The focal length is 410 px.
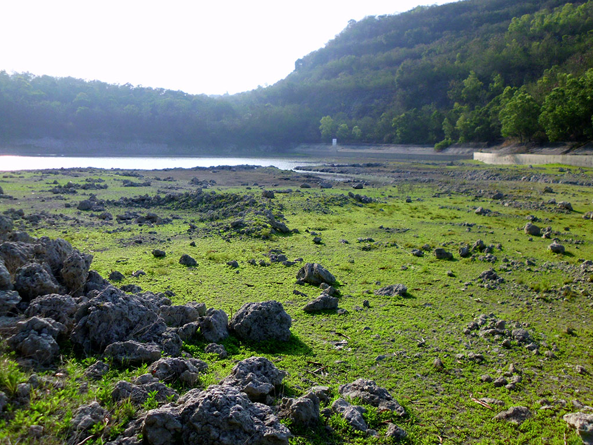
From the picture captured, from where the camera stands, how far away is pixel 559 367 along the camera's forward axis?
16.1 feet

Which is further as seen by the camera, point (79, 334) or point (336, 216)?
point (336, 216)

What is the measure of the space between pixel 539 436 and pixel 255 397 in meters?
2.60

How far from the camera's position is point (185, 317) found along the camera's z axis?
209 inches

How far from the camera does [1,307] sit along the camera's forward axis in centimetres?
418

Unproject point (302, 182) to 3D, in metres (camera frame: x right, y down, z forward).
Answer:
(0.45, -2.82, 28.60)

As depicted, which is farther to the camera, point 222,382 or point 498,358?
point 498,358

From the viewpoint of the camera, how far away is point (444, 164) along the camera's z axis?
48732 millimetres

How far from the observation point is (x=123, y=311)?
4.44 meters

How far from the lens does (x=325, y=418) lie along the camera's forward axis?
146 inches

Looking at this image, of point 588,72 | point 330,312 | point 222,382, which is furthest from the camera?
point 588,72

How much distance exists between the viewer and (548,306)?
677cm

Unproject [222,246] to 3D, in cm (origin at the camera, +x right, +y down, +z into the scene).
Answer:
(-198, 64, 1083)

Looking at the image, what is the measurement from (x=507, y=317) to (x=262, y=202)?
11.3m

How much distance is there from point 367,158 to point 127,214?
197 ft

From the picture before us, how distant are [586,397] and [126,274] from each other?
7.36 metres

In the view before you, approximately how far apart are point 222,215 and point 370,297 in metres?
8.46

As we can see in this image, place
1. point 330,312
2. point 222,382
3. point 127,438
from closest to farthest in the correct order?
point 127,438
point 222,382
point 330,312

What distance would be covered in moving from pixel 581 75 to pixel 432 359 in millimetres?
67059

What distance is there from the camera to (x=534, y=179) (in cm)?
2796

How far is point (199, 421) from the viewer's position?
3.03 metres

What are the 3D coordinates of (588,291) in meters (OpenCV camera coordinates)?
(5.22, 1.24, 7.27)

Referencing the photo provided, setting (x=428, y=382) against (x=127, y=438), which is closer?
(x=127, y=438)
